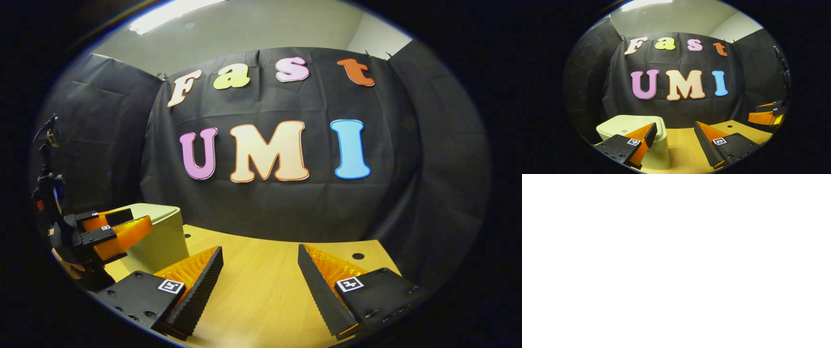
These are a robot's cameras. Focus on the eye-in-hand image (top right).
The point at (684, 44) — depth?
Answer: about 29.0 inches
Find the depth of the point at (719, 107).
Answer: about 26.1 inches
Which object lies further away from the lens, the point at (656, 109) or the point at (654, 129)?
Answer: the point at (656, 109)
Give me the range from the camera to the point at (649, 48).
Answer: about 27.2 inches
